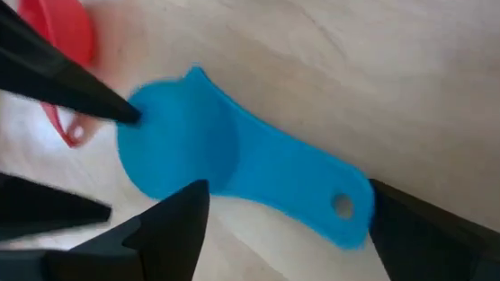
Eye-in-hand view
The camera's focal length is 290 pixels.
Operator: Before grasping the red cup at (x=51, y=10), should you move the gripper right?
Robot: no
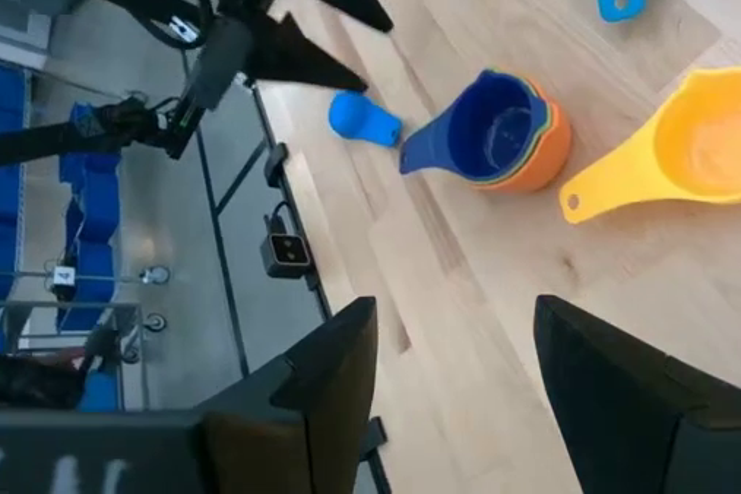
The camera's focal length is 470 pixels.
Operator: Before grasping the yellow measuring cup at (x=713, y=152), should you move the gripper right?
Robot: yes
